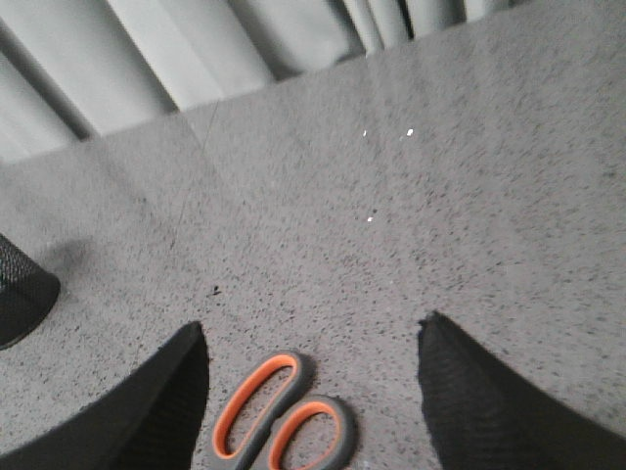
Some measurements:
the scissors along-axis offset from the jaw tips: 11.2 centimeters
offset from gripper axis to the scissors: left: 1.5 centimeters, then down: 11.6 centimeters
